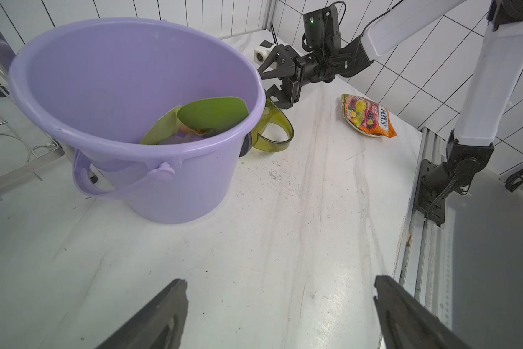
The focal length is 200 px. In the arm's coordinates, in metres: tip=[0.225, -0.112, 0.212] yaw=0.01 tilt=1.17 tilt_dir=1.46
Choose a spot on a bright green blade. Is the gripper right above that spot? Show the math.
Bright green blade: pixel (214, 112)
Where the gripper would land: (230, 322)
Error right in the picture ≈ -0.055 m
Error up in the picture ≈ 0.178 m
Picture right, in the arm's axes = (cos(yaw), sin(yaw)) = (cos(0.01), sin(0.01)) = (1.000, 0.010)
Picture up, in the arm's axes = (-sin(yaw), cos(yaw)) = (-0.010, 1.000)
Move = error right * picture right + error up * picture up = -0.055 * (1.000, 0.010) + 0.178 * (-0.010, 1.000) = (-0.057, 0.177) m
New position = tip + move = (0.225, -0.112) + (-0.057, 0.177) = (0.168, 0.065) m
Distance to move = sqrt((-0.057)^2 + 0.177^2) = 0.186 m
Lined up (within 0.02 m)? 0.186 >= 0.02, so no
